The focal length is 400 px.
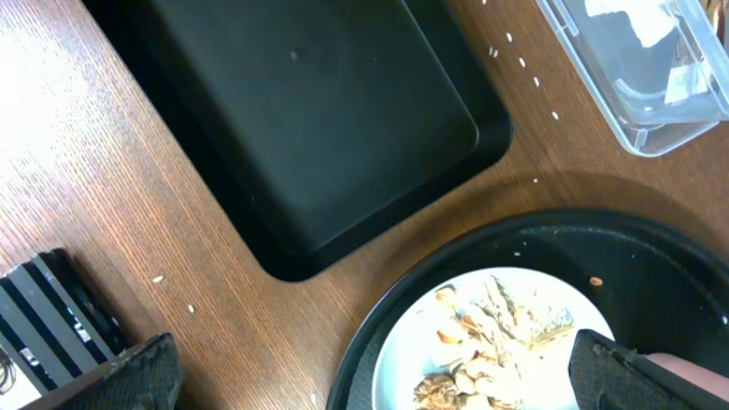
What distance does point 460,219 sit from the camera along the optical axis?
301mm

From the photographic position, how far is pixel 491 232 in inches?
11.26

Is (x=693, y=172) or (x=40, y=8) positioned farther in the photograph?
(x=693, y=172)

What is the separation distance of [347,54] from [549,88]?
15.1 cm

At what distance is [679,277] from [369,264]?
244 mm

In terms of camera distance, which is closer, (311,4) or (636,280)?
(311,4)

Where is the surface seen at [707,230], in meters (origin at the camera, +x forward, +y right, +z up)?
(0.307, 0.272, -0.020)

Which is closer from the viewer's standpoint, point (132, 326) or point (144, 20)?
point (144, 20)

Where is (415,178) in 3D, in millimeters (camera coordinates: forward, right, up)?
(296, 37, 19)

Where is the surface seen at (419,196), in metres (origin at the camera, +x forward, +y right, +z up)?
(0.290, 0.040, 0.006)

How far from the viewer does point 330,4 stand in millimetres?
285

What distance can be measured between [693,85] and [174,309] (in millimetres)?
366

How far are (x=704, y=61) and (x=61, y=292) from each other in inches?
16.19

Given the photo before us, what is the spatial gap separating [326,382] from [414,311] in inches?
3.56

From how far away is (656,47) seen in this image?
0.264 metres

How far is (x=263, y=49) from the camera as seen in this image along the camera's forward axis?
0.286m

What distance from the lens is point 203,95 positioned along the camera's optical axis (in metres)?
0.288

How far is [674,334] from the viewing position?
1.015 ft

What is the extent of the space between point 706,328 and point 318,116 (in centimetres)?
34.7

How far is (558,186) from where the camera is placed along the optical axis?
0.989 ft

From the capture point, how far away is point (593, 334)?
0.282 feet
